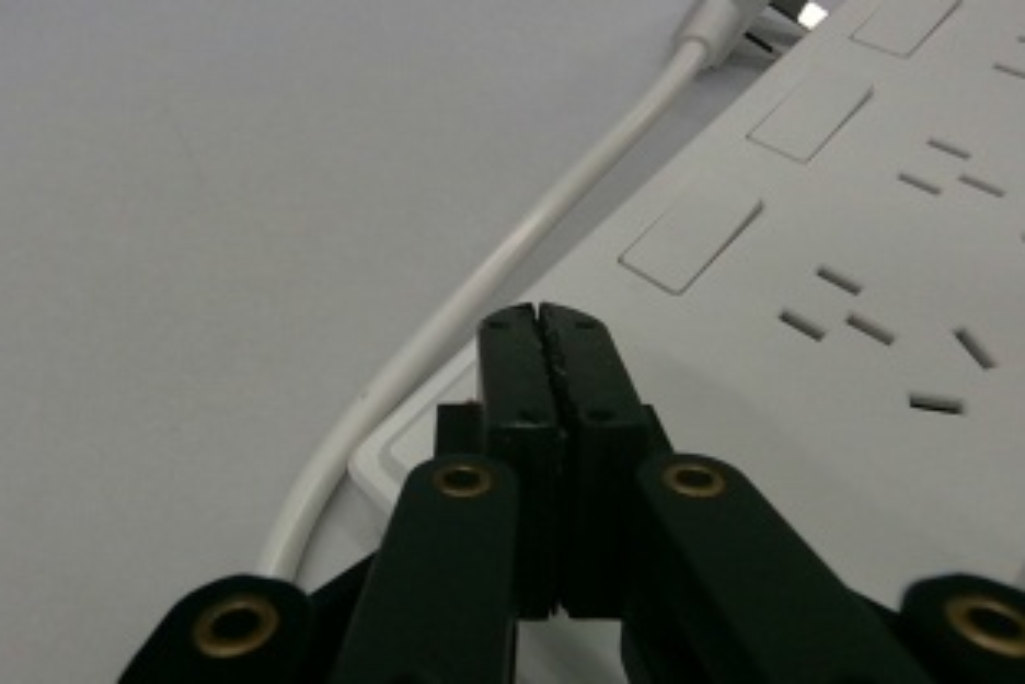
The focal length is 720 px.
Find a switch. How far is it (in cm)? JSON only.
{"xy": [691, 241], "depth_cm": 13.5}
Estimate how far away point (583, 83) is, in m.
0.21
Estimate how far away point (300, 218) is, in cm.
18.6
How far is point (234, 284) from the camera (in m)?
0.17
